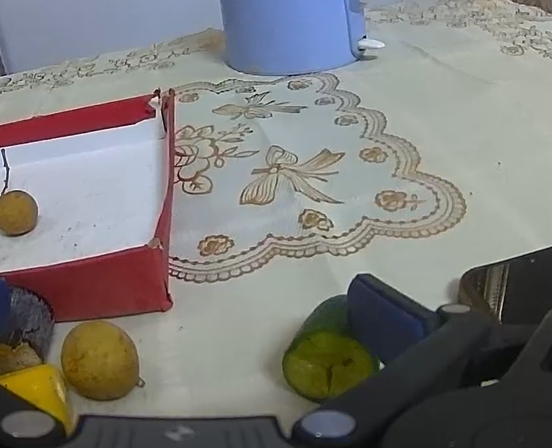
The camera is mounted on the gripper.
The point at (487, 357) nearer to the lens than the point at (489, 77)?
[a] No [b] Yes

[b] Yes

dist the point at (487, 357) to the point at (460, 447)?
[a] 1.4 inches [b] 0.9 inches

[a] 1.4 inches

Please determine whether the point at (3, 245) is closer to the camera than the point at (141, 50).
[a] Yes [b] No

[a] Yes

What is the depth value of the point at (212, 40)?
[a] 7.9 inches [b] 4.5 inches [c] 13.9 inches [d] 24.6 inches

[d] 24.6 inches

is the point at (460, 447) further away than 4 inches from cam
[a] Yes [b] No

[b] No

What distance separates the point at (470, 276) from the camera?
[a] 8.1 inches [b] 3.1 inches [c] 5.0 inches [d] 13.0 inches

[a] 8.1 inches

